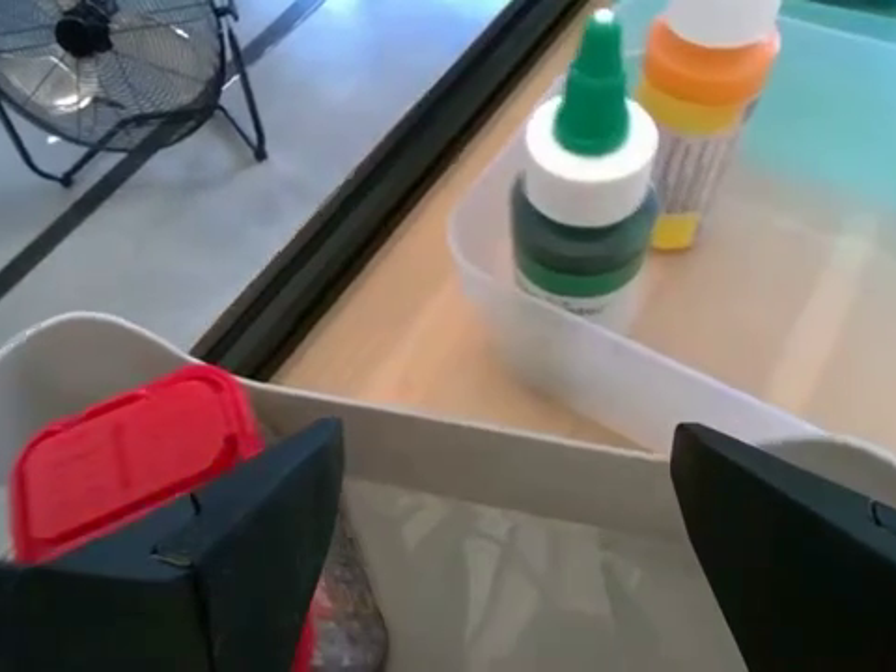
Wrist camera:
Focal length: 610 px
<question>Answer false or true: the orange bottle at (712, 53) is to the left of the red lid at (127, 456).</question>
<answer>false</answer>
<question>If the orange bottle at (712, 53) were packed so it is in the same image column as the red lid at (127, 456), would that mean pushing it right?</question>
<answer>no</answer>
